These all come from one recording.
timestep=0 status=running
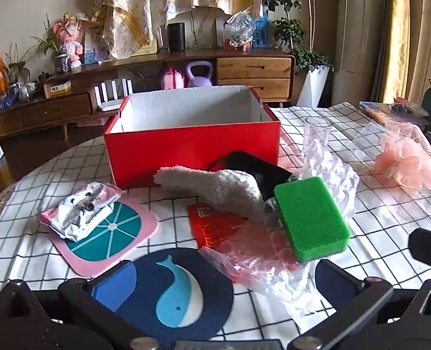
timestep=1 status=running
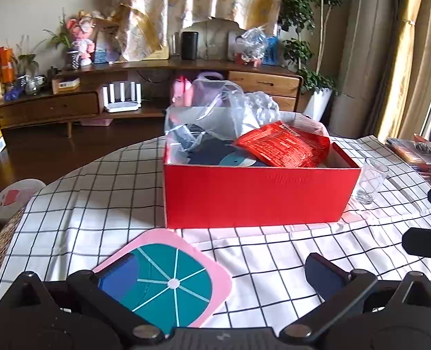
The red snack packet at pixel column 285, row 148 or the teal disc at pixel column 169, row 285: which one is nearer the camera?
The teal disc.
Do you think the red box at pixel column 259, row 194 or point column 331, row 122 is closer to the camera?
The red box at pixel column 259, row 194.
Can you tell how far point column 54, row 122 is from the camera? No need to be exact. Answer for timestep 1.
Approximately 1513 mm.
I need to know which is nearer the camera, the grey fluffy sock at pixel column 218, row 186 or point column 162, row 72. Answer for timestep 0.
The grey fluffy sock at pixel column 218, row 186.
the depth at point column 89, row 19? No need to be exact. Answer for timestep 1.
Approximately 1404 mm.
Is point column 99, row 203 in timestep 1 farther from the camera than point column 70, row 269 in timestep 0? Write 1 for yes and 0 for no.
1
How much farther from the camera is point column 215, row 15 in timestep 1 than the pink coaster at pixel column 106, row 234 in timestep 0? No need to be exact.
1139 mm.
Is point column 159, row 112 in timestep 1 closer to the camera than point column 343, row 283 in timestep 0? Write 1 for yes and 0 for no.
0
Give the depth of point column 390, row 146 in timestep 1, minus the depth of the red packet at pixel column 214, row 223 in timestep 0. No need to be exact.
270 mm.
